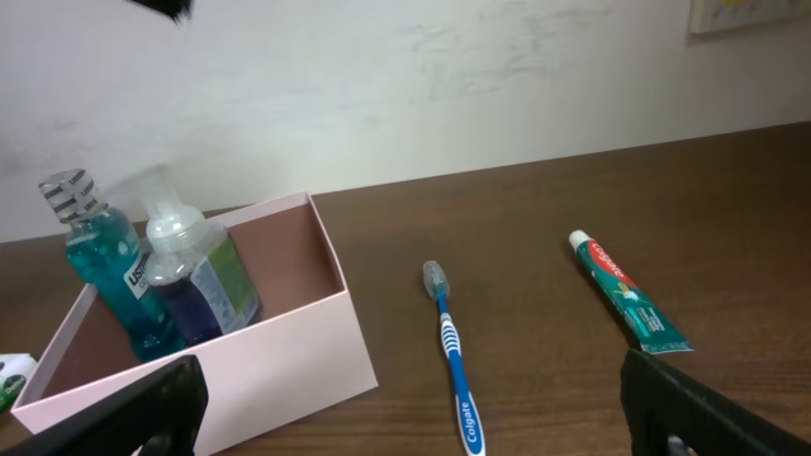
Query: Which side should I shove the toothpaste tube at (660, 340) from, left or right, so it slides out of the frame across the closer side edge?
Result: left
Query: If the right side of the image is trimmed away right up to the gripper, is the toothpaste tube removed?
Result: yes
